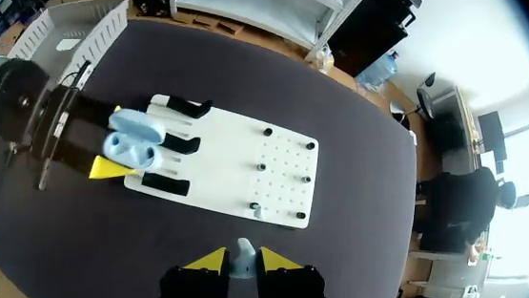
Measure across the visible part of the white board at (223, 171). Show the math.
Real size ≈ 15.4 cm
Endpoints: (214, 210), (238, 115)
Apparent size = √((238 - 214)² + (210 - 115)²) = 98 px
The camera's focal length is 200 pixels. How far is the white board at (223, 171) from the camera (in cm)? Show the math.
Distance = focal length × real size / apparent size = 200 × 15.4 / 98 = 31.4 cm
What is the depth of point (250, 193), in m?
0.303
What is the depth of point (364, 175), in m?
0.376
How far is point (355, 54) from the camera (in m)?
1.215
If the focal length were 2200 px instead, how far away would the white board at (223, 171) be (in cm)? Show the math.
Distance = focal length × real size / apparent size = 2200 × 15.4 / 98 = 345.7 cm
